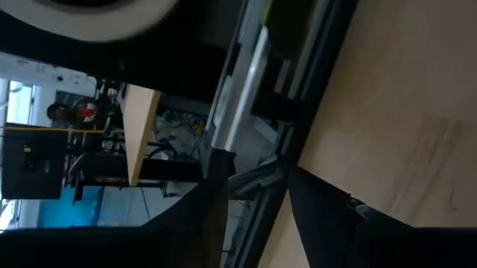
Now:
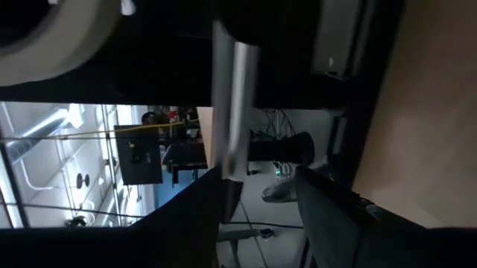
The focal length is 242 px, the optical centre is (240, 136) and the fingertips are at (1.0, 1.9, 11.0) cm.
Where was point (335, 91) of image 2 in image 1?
[288, 108]
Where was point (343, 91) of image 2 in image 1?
[294, 108]
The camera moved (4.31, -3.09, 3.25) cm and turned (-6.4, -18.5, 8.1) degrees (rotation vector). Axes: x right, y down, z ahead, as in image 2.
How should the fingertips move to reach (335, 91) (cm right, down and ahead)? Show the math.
Match in image 1: (288, 108)
Lens distortion: small
With the camera's turn undone = (288, 108) rotated by (6.4, 18.5, -8.1) degrees = (373, 61)
Parallax in x = 373 − 335 = 38 px
Pixels from centre = 373 − 240 = 133 px
Depth = (focal length × move right − pixels from centre × move ahead) ÷ parallax = (242 × 4.31 − 133 × 3.25) ÷ 38 = (1043.02 − 432.25) ÷ 38 = 610.77 ÷ 38 = 16.1 cm
Right of the camera = (x − centre x) × depth ÷ focal length = (335 − 240) × 16.1 ÷ 242 = 6.3 cm
Down from the camera = (y − centre y) × depth ÷ focal length = (91 − 136) × 16.1 ÷ 242 = -3.0 cm
Offset = (right, down, depth) − fingertips = (6.3, -3.0, 16.1) − (1.0, 1.9, 11.0) = (5.3, -4.9, 5.1) cm
Is that point where the fingertips would close? no
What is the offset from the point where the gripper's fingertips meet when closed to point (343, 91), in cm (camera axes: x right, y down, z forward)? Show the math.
Match in image 1: (294, 108)
Lens distortion: small
With the camera's turn undone = (294, 108) rotated by (6.4, 18.5, -8.1) degrees = (380, 59)
Parallax in x = 380 − 343 = 37 px
Pixels from centre = 380 − 240 = 140 px
Depth = (focal length × move right − pixels from centre × move ahead) ÷ parallax = (242 × 4.31 − 140 × 3.25) ÷ 37 = (1043.02 − 455) ÷ 37 = 588.02 ÷ 37 = 15.9 cm
Right of the camera = (x − centre x) × depth ÷ focal length = (343 − 240) × 15.9 ÷ 242 = 6.8 cm
Down from the camera = (y − centre y) × depth ÷ focal length = (91 − 136) × 15.9 ÷ 242 = -3.0 cm
Offset = (right, down, depth) − fingertips = (6.8, -3.0, 15.9) − (1.0, 1.9, 11.0) = (5.8, -4.9, 4.9) cm
Is that point where the fingertips would close? no
